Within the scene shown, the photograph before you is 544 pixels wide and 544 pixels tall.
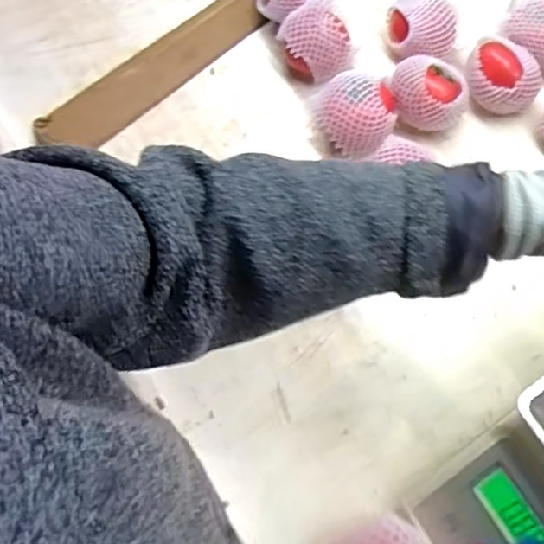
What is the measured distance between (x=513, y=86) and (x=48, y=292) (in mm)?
514

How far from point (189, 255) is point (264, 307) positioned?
0.235 feet

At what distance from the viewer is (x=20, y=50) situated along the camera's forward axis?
0.75m

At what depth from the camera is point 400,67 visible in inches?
24.60

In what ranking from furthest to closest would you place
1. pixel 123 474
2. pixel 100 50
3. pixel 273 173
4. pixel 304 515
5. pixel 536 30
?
pixel 100 50 → pixel 536 30 → pixel 304 515 → pixel 273 173 → pixel 123 474

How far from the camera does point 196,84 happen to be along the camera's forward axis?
2.348 ft

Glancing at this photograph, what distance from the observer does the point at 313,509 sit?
0.55m

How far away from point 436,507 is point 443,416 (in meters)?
0.09

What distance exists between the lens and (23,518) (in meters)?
0.20

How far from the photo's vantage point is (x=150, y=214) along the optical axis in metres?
0.31

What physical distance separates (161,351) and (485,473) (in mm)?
266

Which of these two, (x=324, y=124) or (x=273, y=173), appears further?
(x=324, y=124)

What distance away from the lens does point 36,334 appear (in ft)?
0.86

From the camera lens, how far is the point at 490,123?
0.65 m

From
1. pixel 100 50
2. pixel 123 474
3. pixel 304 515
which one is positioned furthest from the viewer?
pixel 100 50

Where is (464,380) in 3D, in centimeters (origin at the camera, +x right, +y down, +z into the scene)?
(17.9, 9.8, 55.4)

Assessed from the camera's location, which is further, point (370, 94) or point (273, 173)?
point (370, 94)

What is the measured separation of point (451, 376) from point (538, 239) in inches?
9.54

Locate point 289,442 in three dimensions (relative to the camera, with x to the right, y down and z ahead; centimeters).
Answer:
(2.0, 14.4, 56.3)

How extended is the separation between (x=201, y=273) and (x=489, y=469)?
0.28 meters

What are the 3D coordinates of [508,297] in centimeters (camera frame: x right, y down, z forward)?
(23.3, 2.6, 56.8)

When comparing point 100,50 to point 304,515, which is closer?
point 304,515

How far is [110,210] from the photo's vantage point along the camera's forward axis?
0.987 feet
